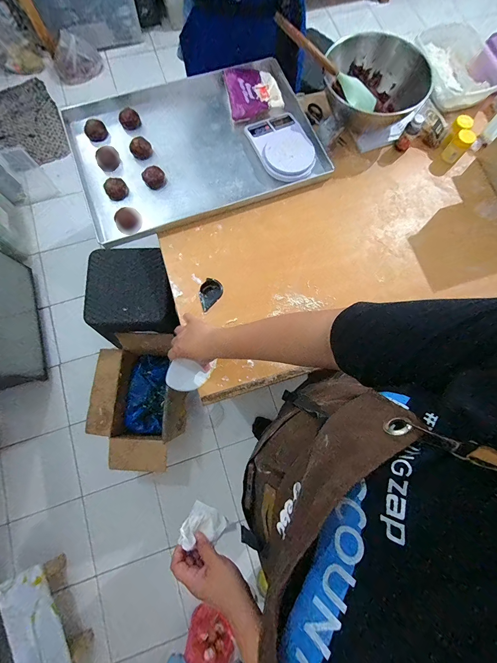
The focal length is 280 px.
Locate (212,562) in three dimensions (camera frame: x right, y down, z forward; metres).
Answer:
(-0.054, 0.346, 0.423)

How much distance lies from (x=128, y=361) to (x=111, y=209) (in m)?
0.61

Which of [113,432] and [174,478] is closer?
[113,432]

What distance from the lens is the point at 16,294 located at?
1.21m

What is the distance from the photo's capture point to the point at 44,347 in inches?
49.59

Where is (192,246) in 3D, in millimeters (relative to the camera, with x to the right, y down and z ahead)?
(-131, -198, 659)

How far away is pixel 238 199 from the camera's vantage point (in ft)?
2.30

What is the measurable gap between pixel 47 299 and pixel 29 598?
1117 mm

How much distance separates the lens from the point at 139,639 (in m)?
1.06

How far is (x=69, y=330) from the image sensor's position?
53.34 inches

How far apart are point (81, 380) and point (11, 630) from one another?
0.84m

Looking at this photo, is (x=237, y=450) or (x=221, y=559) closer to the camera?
(x=221, y=559)

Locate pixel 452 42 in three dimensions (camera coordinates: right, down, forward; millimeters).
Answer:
(546, -771, 753)

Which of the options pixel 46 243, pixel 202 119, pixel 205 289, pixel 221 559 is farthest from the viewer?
pixel 46 243

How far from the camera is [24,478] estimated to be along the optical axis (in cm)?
113.1

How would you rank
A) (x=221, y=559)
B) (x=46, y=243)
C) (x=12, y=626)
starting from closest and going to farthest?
(x=221, y=559) < (x=12, y=626) < (x=46, y=243)

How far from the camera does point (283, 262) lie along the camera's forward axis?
0.66 m

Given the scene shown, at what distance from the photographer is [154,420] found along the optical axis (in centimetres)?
112.6

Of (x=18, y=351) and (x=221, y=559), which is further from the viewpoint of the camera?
(x=18, y=351)

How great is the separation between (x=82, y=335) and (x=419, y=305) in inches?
58.38

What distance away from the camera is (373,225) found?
2.249ft

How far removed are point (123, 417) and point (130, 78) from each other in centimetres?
189.6

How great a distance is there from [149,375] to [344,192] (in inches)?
37.35
